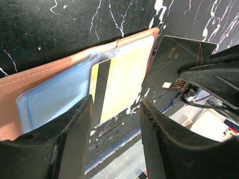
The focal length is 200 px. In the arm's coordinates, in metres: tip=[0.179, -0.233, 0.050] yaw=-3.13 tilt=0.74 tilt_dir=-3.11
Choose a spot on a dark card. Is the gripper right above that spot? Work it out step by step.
Dark card: at (181, 57)
Spot straight below the gripper: (96, 82)
Offset right in the image ≈ 0.092 m
Offset up in the image ≈ -0.014 m (measured in the arm's xy plane; from this camera angle, the point appears above the landing spot)
Image right, in the arm's axes = (cos(yaw), sin(yaw)) = (cos(-3.13), sin(-3.13)) = (-1.000, -0.012)
Image up, in the arm's axes = (-sin(yaw), cos(yaw)) = (0.012, -1.000)
Move = offset right × image right + offset up × image up = 0.092 × (-1.000, -0.012) + (-0.014) × (0.012, -1.000) = (-0.092, 0.013) m
Target = tip + move = (0.179, -0.233) + (-0.092, 0.013) = (0.087, -0.220) m
Length of the move = √((-0.092)² + 0.013²) = 0.093 m
Lined up (within 0.02 m)? 0.093 ≥ 0.02, so no
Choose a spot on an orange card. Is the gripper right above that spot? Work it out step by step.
Orange card: at (124, 74)
Spot straight below the gripper: (96, 82)
Offset right in the image ≈ 0.032 m
Offset up in the image ≈ -0.014 m (measured in the arm's xy plane; from this camera angle, the point appears above the landing spot)
Image right, in the arm's axes = (cos(yaw), sin(yaw)) = (cos(-3.13), sin(-3.13)) = (-1.000, -0.012)
Image up, in the arm's axes = (-sin(yaw), cos(yaw)) = (0.012, -1.000)
Move = offset right × image right + offset up × image up = 0.032 × (-1.000, -0.012) + (-0.014) × (0.012, -1.000) = (-0.032, 0.014) m
Target = tip + move = (0.179, -0.233) + (-0.032, 0.014) = (0.147, -0.219) m
Length of the move = √((-0.032)² + 0.014²) = 0.035 m
Lined up (within 0.02 m)? 0.035 ≥ 0.02, so no
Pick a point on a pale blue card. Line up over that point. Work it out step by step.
Pale blue card: at (54, 99)
Spot straight below the gripper: (96, 82)
Offset right in the image ≈ -0.037 m
Offset up in the image ≈ 0.014 m (measured in the arm's xy plane; from this camera angle, the point appears below the landing spot)
Image right, in the arm's axes = (cos(yaw), sin(yaw)) = (cos(-3.13), sin(-3.13)) = (-1.000, -0.012)
Image up, in the arm's axes = (-sin(yaw), cos(yaw)) = (0.012, -1.000)
Move = offset right × image right + offset up × image up = -0.037 × (-1.000, -0.012) + 0.014 × (0.012, -1.000) = (0.037, -0.014) m
Target = tip + move = (0.179, -0.233) + (0.037, -0.014) = (0.216, -0.247) m
Length of the move = √(0.037² + (-0.014)²) = 0.040 m
Lined up before moving (within 0.02 m)? 0.040 ≥ 0.02, so no
